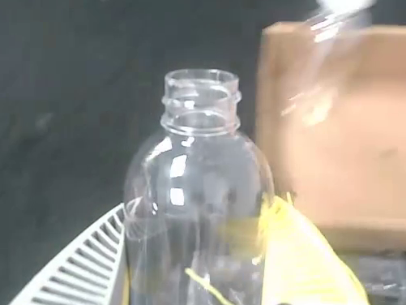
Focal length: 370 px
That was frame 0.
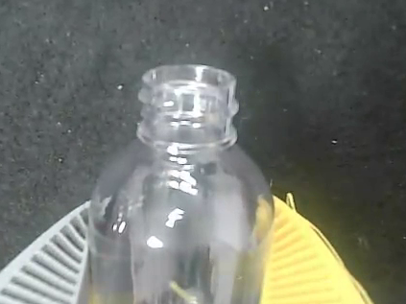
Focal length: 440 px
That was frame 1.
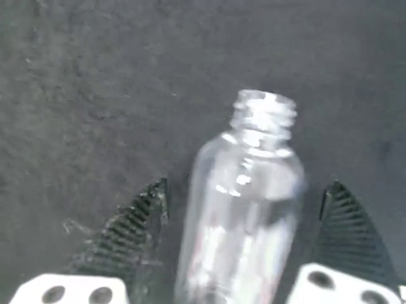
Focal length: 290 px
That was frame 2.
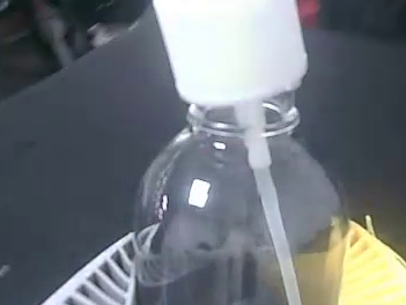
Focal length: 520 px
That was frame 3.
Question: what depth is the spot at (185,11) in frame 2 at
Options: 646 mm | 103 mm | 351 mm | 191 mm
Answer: 103 mm

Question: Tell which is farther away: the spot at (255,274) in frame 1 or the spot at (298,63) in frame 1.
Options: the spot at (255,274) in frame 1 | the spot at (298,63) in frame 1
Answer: the spot at (298,63) in frame 1

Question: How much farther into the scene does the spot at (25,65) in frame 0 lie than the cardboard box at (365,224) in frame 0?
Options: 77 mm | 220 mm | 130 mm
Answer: 130 mm

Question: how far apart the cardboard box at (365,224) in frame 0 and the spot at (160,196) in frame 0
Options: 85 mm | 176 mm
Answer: 176 mm

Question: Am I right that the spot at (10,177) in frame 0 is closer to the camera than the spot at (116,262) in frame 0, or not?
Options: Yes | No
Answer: No

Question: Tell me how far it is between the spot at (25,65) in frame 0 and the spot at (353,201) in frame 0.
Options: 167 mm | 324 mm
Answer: 324 mm

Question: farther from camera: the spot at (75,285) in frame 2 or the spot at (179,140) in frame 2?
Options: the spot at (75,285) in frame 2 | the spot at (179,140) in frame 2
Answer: the spot at (179,140) in frame 2

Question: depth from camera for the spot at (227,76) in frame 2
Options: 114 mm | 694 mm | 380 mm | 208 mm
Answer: 114 mm

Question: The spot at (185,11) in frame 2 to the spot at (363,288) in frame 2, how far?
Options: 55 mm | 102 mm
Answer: 102 mm

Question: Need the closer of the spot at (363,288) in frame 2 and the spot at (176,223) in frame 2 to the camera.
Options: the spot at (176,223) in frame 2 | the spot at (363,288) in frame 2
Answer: the spot at (363,288) in frame 2

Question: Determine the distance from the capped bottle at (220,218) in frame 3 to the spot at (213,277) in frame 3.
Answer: 11 mm

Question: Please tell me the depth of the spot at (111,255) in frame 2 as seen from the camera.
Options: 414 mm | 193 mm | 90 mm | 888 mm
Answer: 90 mm

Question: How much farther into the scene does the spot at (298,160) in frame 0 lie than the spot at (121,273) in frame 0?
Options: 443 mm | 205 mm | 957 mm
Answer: 205 mm

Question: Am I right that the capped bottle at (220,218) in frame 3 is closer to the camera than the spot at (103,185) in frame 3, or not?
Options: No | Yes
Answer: Yes

